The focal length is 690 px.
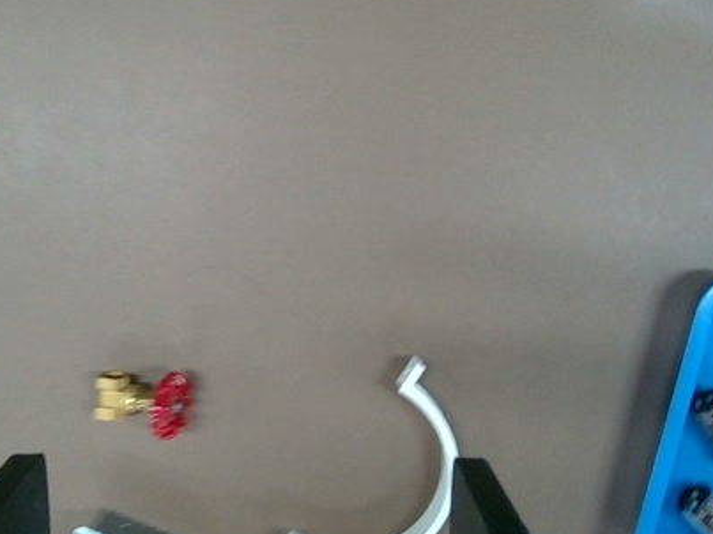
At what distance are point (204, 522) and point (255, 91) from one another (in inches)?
13.90

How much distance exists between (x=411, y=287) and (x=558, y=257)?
0.118 m

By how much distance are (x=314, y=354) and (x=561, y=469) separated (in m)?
0.221

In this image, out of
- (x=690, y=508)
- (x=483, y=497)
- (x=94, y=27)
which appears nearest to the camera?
(x=483, y=497)

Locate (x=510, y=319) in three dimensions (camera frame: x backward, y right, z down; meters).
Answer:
(-0.562, 0.121, 0.041)

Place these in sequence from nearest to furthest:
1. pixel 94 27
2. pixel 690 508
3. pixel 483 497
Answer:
pixel 483 497 → pixel 94 27 → pixel 690 508

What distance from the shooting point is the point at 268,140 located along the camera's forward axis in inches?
21.02

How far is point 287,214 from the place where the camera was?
1.775 feet

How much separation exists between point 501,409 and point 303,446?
16.2 centimetres

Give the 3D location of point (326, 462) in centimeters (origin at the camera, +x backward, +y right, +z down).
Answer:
(-56.4, -2.6, 15.8)

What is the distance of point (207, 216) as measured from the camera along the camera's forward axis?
1.762 ft

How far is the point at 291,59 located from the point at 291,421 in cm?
28.9

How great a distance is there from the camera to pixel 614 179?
556 mm

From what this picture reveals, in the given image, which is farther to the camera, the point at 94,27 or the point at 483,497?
the point at 94,27

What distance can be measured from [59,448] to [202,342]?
14.9 cm

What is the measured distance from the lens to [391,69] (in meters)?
0.535

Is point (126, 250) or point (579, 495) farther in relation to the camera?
point (579, 495)

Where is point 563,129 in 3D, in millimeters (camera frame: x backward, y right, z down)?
(-549, 161, -108)

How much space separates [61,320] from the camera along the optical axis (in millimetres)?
537

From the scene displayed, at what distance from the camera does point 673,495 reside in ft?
1.905

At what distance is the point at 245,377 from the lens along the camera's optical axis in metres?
0.552

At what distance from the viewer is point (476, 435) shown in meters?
0.570

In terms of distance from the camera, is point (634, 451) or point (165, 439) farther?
point (634, 451)
